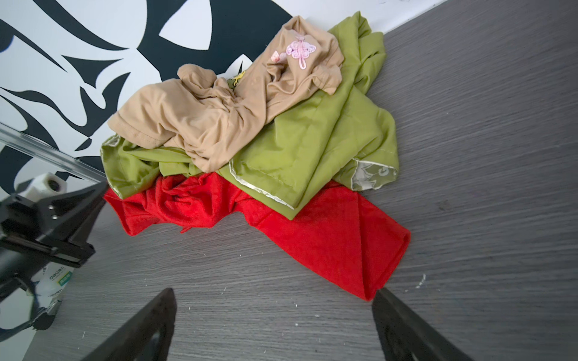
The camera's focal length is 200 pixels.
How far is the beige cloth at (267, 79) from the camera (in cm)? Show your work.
Physical size ≈ 26.5 cm
Opposite edges: (144, 147), (337, 42)
Apparent size = √((337 − 144)² + (147 − 42)²) = 220 px
Distance from the camera = focal length × physical size / apparent size = 200 × 26.5 / 220 = 24.1 cm
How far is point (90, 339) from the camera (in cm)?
34.0
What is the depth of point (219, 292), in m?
0.245
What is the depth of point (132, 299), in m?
0.327
